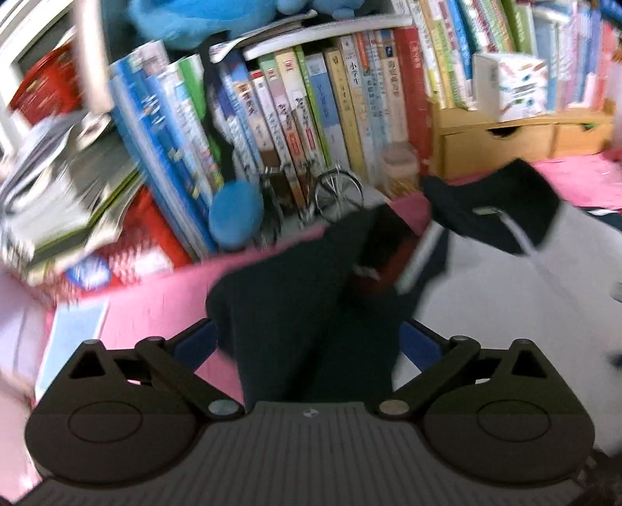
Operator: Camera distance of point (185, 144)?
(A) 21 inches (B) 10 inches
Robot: (B)
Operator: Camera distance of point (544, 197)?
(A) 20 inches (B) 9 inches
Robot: (B)
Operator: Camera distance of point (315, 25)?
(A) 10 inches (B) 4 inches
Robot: (A)
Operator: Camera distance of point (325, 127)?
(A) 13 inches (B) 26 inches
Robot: (A)
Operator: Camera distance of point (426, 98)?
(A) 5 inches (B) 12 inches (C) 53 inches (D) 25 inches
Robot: (B)
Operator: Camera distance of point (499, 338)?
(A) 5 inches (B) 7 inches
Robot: (B)
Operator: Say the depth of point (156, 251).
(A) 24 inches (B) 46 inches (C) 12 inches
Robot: (C)
